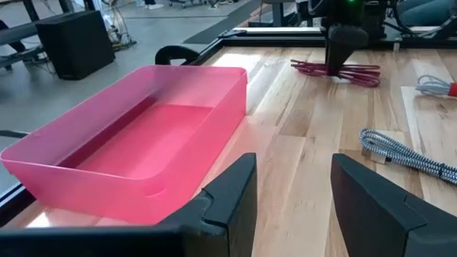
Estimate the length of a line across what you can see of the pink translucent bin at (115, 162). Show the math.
Real span ≈ 26.6 cm
Edge pixels: (48, 204), (246, 86)
Span in pixels = √((246 - 48)² + (204 - 86)²) = 230 px
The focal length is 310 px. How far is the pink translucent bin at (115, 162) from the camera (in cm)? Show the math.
Depth = focal length · real span / span in pixels = 310 · 26.6 / 230 = 35.9 cm
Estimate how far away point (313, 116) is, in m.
0.440
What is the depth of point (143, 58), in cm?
337.7
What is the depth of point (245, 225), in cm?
7.7
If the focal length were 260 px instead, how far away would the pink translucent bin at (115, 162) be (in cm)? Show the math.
Depth = focal length · real span / span in pixels = 260 · 26.6 / 230 = 30.1 cm
